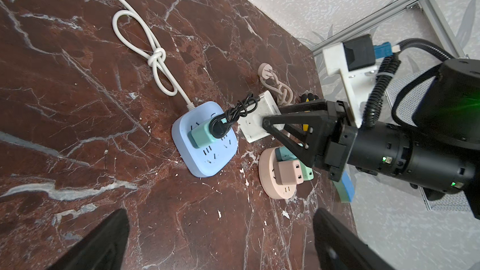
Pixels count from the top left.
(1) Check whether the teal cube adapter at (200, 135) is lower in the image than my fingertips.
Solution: no
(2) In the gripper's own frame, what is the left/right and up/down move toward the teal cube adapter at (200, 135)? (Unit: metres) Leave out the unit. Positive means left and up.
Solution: (0.027, -0.052)
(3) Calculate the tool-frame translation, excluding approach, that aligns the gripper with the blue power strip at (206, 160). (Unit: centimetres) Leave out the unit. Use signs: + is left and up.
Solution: (2.1, -10.1)
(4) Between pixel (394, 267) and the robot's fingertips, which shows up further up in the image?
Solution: the robot's fingertips
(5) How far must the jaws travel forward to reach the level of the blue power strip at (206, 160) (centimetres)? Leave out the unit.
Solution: 16.0
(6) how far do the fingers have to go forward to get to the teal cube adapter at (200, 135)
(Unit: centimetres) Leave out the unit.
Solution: 14.9
